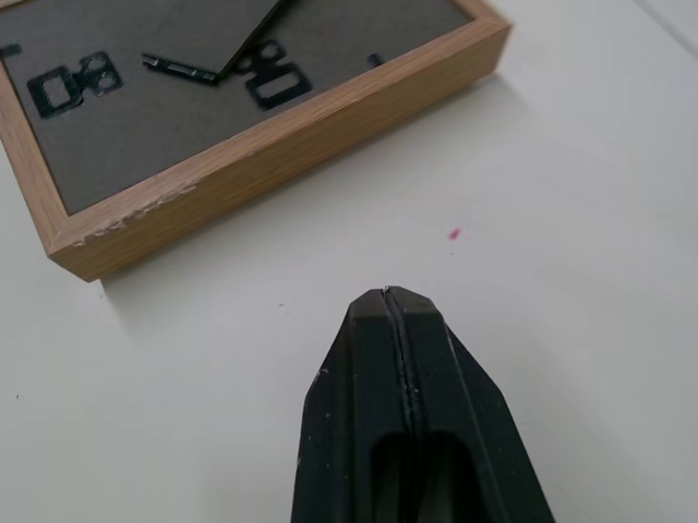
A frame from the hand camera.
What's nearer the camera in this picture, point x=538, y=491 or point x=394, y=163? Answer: point x=538, y=491
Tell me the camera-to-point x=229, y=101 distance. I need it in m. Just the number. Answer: 0.140
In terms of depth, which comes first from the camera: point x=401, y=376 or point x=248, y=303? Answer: point x=401, y=376
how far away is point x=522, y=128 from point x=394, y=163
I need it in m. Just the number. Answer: 0.053
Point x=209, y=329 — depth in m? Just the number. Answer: 0.131
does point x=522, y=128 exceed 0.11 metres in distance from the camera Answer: Yes.
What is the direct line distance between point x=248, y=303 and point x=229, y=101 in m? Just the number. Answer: 0.066
